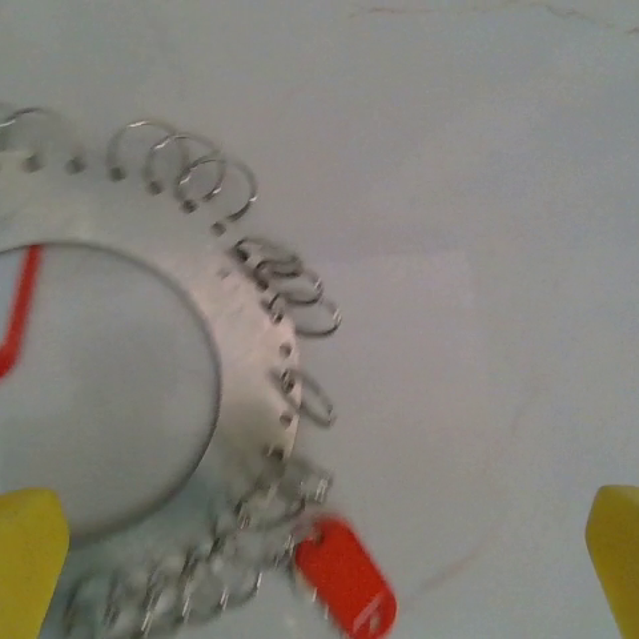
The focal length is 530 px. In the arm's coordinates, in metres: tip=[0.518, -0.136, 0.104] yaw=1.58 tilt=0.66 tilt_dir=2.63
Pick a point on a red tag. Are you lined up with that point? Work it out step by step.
Red tag: at (333, 559)
Going straight down, the gripper lands at: (238, 456)
Error right in the image: about 0.031 m
Error up in the image: about -0.035 m
Image right, in the arm's axes = (cos(yaw), sin(yaw)) = (cos(1.58), sin(1.58)) = (-0.009, 1.000)
Image up, in the arm's axes = (-sin(yaw), cos(yaw)) = (-1.000, -0.009)
Move = error right * image right + error up * image up = 0.031 * (-0.009, 1.000) + (-0.035) * (-1.000, -0.009) = (0.035, 0.031) m
Target = tip + move = (0.518, -0.136) + (0.035, 0.031) = (0.553, -0.105) m
Length of the move = sqrt(0.035^2 + 0.031^2) = 0.047 m
Lined up (within 0.02 m)? 0.047 >= 0.02, so no
